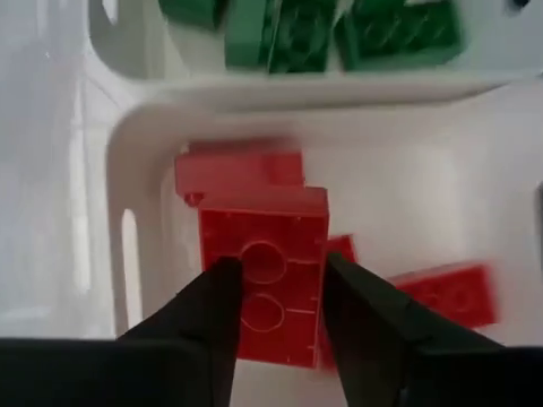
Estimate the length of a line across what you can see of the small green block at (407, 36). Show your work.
Real size: about 7.0 cm
Edge pixels: (336, 46), (460, 30)
Size in pixels = sqrt((460 - 336)^2 + (46 - 30)^2) = 125 px
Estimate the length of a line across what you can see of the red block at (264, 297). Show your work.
Real size: about 4.8 cm
Edge pixels: (264, 190), (264, 361)
Size in pixels = 361 - 190 = 171 px
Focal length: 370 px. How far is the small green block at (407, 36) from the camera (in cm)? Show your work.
Depth = focal length * real size / size in pixels = 370 * 7.0 / 125 = 20.7 cm
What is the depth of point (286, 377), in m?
0.21
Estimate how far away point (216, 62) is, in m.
0.23
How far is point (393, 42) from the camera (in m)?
0.20
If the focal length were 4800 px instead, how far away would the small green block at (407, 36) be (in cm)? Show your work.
Depth = focal length * real size / size in pixels = 4800 * 7.0 / 125 = 268.8 cm
